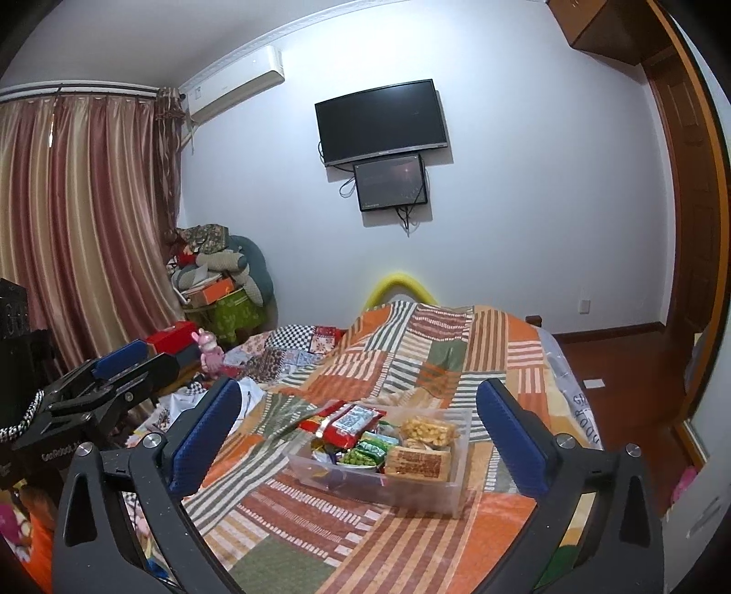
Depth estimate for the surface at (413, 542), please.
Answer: approx. 24.7 cm
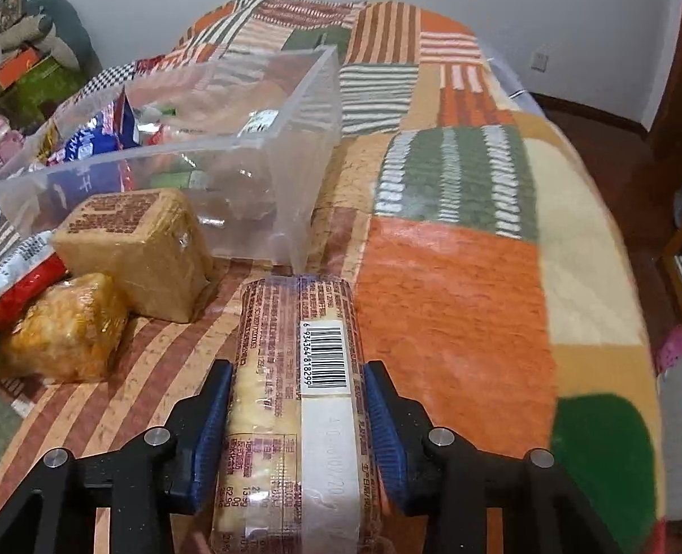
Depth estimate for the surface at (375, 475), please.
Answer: approx. 8.2 cm
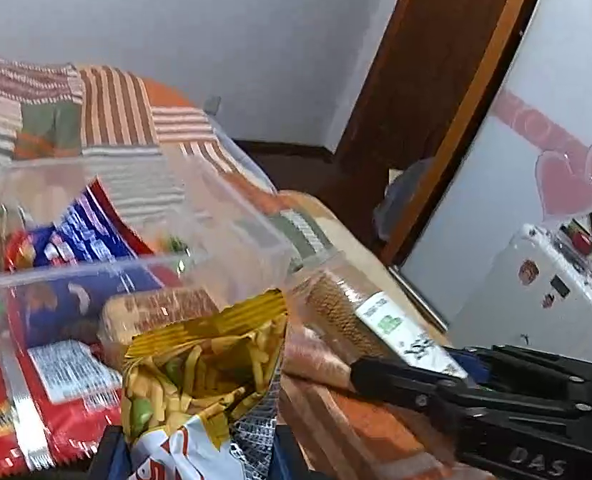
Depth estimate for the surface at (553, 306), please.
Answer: approx. 80.7 cm
